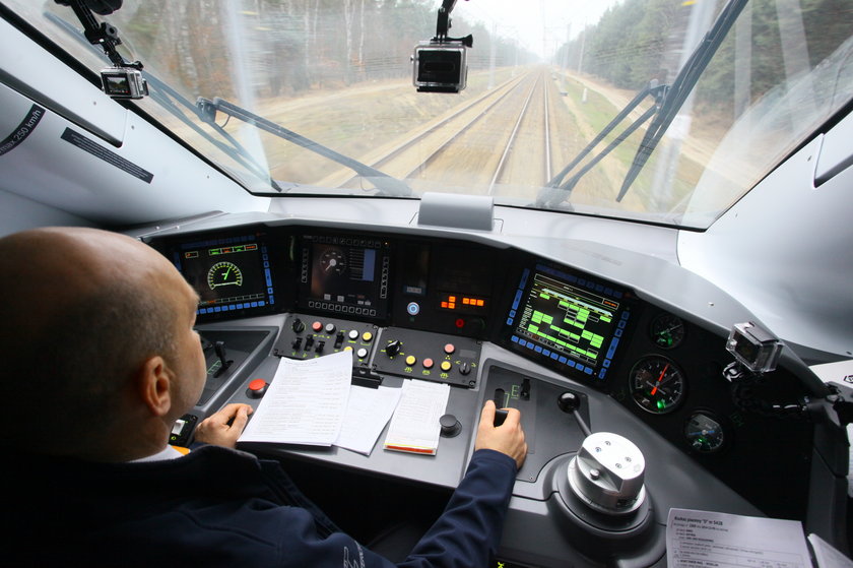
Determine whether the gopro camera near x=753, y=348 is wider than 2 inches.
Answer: yes
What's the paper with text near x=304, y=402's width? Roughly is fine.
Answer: approximately 7 inches
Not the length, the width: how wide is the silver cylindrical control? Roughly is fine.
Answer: approximately 5 inches
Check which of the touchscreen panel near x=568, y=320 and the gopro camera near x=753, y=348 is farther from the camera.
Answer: the touchscreen panel
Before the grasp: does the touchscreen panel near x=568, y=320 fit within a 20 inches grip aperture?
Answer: yes
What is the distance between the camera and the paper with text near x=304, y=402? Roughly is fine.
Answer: approximately 42 inches
